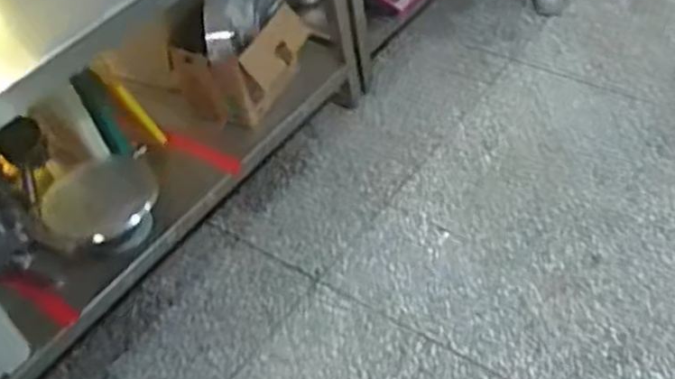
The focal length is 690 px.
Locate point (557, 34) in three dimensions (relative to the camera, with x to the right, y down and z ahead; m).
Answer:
(0.766, -0.530, 2.386)

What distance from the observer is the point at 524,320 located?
1.67m

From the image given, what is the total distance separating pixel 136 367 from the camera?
5.707ft

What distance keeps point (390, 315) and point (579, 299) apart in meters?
0.48

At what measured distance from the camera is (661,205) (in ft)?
6.01

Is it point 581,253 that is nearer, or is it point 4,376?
point 4,376

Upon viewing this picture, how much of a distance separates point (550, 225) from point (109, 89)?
120.7 centimetres

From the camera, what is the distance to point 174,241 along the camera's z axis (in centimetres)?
194.7

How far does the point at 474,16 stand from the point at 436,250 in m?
1.02

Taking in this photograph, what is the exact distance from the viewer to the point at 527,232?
6.098 ft

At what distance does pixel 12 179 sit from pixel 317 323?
2.686 feet

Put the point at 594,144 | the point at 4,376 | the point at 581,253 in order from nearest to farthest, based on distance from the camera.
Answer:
the point at 4,376 < the point at 581,253 < the point at 594,144

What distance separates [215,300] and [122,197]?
0.36 m

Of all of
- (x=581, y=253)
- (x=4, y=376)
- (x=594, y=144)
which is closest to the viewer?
(x=4, y=376)

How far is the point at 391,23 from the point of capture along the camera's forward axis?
229.2 centimetres

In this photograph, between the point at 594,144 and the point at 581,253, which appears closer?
the point at 581,253

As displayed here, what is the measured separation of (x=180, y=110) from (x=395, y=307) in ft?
3.06

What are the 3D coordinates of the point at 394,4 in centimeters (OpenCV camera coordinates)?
(18.9, -57.5, 222.2)

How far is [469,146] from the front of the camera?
6.886 feet

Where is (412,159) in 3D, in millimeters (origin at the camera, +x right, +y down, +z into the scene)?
(236, -88, 2106)

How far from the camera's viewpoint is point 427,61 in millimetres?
2398

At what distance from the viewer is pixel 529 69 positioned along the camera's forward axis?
2.28m
